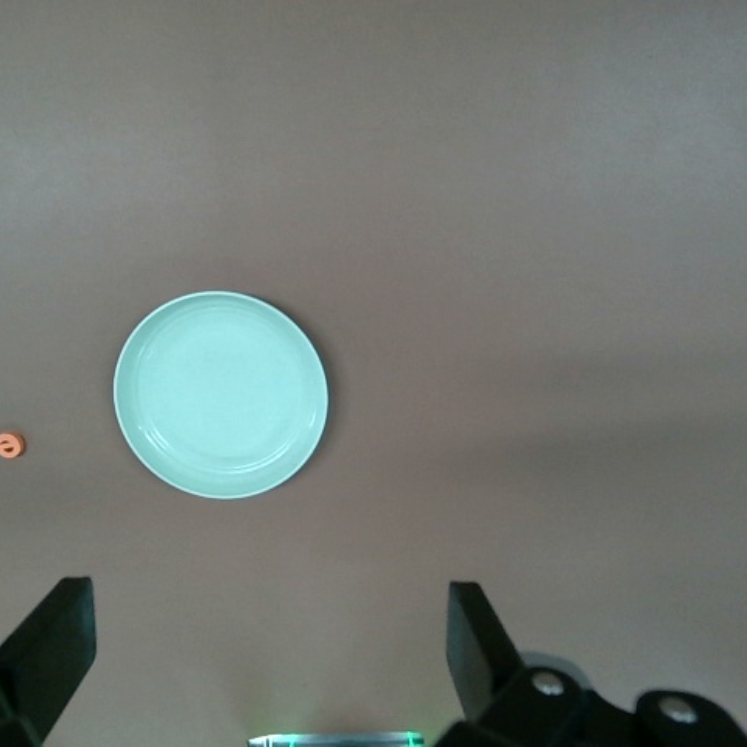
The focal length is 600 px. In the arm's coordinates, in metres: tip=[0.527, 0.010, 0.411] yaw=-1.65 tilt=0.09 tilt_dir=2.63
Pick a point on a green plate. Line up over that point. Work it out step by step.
Green plate: at (221, 394)
Spot straight below the gripper: (316, 356)
Error right in the image ≈ -0.093 m
Error up in the image ≈ -0.040 m
Image right, in the arm's axes = (cos(yaw), sin(yaw)) = (cos(-1.65), sin(-1.65)) = (-0.079, -0.997)
Image up, in the arm's axes = (-sin(yaw), cos(yaw)) = (0.997, -0.079)
Move = error right * image right + error up * image up = -0.093 * (-0.079, -0.997) + (-0.040) * (0.997, -0.079) = (-0.033, 0.096) m
Goal = tip + move = (0.527, 0.010) + (-0.033, 0.096) = (0.494, 0.106) m
Length of the move = sqrt((-0.033)^2 + 0.096^2) = 0.102 m
Already lined up (within 0.02 m)? 0.102 >= 0.02, so no
